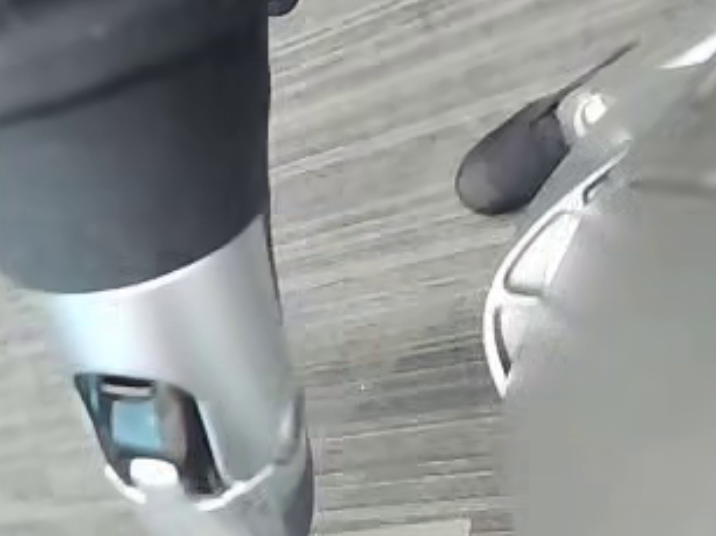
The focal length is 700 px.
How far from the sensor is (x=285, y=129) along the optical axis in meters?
0.654

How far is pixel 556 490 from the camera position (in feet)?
0.330

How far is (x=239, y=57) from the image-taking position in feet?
0.214

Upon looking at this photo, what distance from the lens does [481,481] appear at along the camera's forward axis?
2.100 ft

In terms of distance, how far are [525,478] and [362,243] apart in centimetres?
54.0

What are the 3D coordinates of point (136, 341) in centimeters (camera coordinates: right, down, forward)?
(-2.5, 0.8, 7.8)

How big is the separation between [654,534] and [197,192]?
0.061 metres

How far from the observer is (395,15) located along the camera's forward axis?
612 mm

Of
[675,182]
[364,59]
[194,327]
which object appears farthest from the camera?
[364,59]

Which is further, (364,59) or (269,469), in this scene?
(364,59)

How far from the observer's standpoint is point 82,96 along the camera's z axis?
59mm

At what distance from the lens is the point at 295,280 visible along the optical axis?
668 millimetres

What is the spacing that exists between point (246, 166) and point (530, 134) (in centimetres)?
50.6

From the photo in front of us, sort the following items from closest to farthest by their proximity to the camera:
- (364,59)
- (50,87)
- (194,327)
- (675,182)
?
(50,87), (194,327), (675,182), (364,59)

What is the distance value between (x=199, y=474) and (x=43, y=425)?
0.801 metres

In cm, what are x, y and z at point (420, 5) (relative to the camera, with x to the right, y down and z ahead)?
(5.4, -22.7, 60.5)

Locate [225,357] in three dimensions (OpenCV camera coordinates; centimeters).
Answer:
(-1.6, 1.1, 8.4)

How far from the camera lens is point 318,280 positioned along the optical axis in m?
0.661

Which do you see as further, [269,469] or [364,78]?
[364,78]

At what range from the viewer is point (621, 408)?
10.0 cm

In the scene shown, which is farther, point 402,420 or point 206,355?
point 402,420

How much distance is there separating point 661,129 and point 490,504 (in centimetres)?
51.4

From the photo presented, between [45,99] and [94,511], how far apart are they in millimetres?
828
